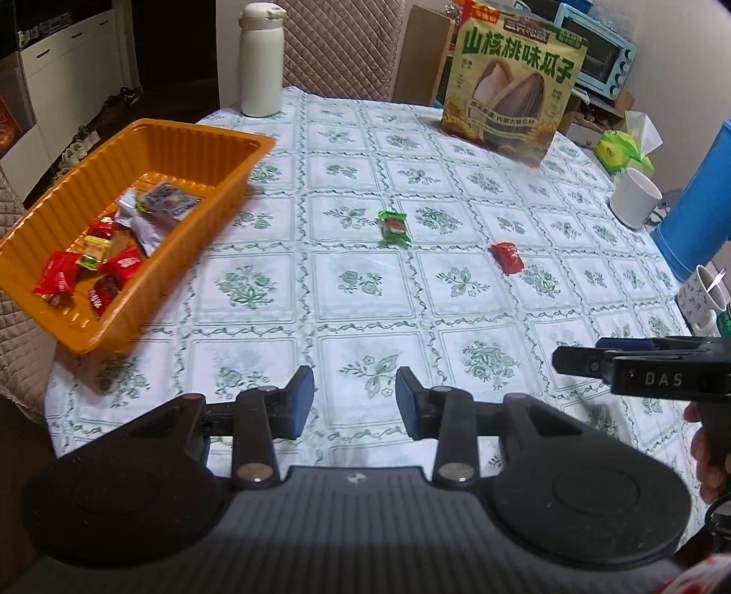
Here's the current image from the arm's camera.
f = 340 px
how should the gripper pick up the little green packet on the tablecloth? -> Pinch it gently from both sides
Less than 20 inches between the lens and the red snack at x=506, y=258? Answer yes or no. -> yes
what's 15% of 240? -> 36
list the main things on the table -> An orange tray with wrapped snacks, a white bottle, two loose small packets, a big snack bag, a tissue pack, mugs and a blue cylinder.
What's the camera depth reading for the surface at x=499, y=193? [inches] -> In this image, the depth of the surface at x=499, y=193 is roughly 17.1 inches.
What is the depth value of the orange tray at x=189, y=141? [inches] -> The image puts the orange tray at x=189, y=141 at a depth of 12.8 inches.
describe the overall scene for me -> A black two-jaw gripper is open over a table with a white and green floral cloth. An orange tray of wrapped snacks sits on the left, and two small packets lie loose in the middle. A big snack bag, mugs and a blue cylinder are along the back and right, and another black device with a hand by it pokes in from the right.
